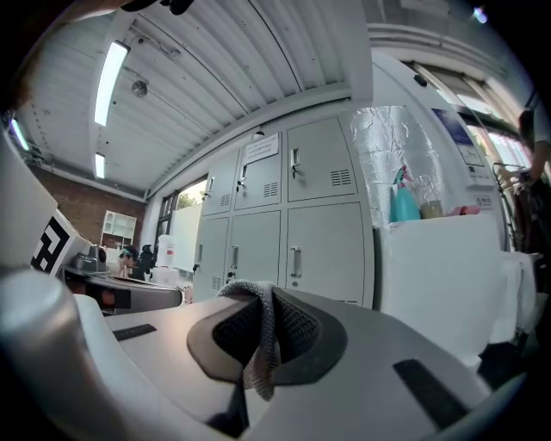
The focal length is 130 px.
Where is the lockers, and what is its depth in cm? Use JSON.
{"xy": [293, 224], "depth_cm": 48.8}
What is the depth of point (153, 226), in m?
2.900
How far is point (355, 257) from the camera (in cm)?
36.6
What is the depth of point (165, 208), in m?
3.092
